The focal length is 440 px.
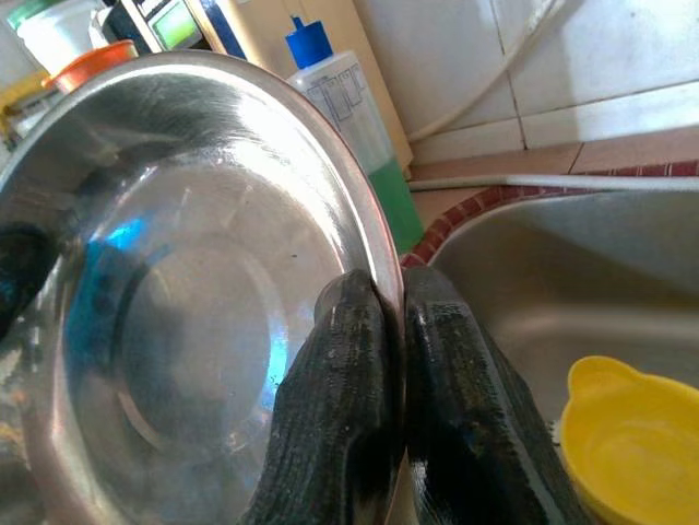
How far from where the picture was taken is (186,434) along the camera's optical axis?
0.146 m

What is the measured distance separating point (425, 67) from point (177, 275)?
1.347 ft

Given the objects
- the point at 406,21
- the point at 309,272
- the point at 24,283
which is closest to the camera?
the point at 309,272

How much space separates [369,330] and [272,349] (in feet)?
0.223

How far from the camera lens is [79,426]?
0.536 feet

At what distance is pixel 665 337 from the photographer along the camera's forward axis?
0.385 meters

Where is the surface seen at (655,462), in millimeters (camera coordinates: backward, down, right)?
(-323, 150, 227)

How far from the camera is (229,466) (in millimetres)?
133

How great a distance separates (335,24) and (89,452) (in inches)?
15.53

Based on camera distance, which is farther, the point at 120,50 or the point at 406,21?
the point at 406,21

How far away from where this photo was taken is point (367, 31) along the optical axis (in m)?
0.488

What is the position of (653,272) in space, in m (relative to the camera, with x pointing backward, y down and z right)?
(-0.370, 0.012, 0.259)

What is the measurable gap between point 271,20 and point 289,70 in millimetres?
40

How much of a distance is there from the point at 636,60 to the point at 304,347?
16.87 inches

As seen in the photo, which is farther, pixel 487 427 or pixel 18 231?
pixel 18 231

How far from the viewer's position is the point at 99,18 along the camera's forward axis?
425 mm

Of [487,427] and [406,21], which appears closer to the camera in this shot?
[487,427]

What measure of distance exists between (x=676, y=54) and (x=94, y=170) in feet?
1.399

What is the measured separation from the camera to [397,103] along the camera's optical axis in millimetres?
520

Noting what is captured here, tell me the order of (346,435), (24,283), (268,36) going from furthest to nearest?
(268,36), (24,283), (346,435)

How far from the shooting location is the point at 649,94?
377 millimetres

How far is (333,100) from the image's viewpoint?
336mm

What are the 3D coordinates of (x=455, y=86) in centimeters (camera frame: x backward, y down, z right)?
(-47.0, -18.4, 11.5)
